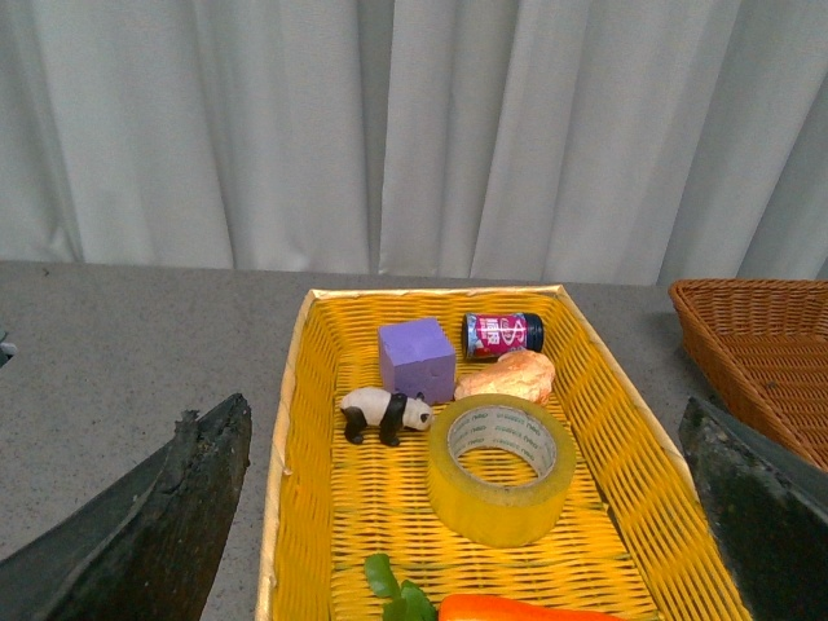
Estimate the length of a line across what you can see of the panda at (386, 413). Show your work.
Actual size ~ 4.3 cm
Endpoints: (385, 442), (387, 392)
Apparent size = sqrt((387 - 385)**2 + (442 - 392)**2) = 50 px
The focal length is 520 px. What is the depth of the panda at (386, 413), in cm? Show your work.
Distance from the camera = focal length * actual size / apparent size = 520 * 4.3 / 50 = 44.7 cm
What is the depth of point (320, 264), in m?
0.697
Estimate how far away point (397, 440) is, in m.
0.443
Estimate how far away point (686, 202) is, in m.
0.675
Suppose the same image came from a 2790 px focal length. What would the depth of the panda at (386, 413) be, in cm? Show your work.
Distance from the camera = focal length * actual size / apparent size = 2790 * 4.3 / 50 = 239.9 cm
